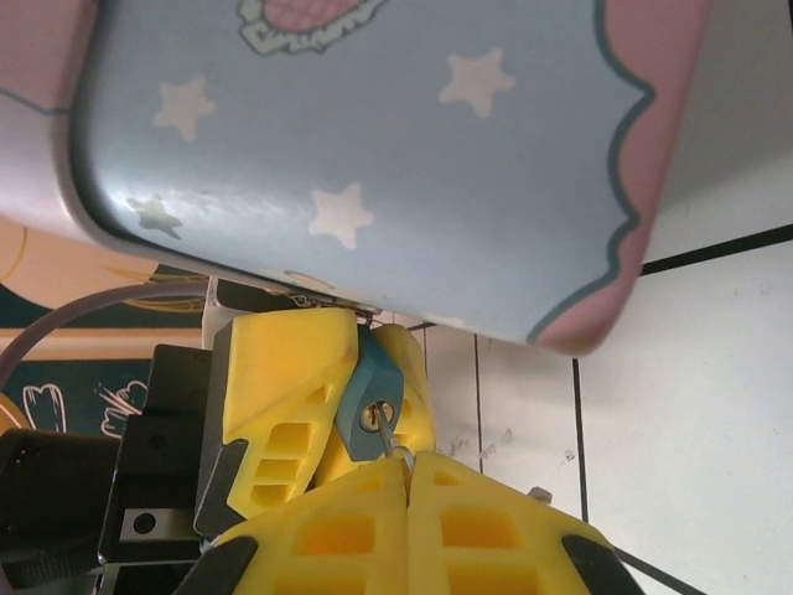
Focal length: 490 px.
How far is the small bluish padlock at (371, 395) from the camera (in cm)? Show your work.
True size ≈ 1.4 cm
Opposite edges: (345, 389), (401, 403)
Apparent size = √((401 - 345)² + (403 - 389)²) = 58 px
Distance = focal length × true size / apparent size = 490 × 1.4 / 58 = 11.8 cm
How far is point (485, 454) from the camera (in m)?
0.285
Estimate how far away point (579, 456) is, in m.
0.199
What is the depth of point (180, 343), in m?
0.714
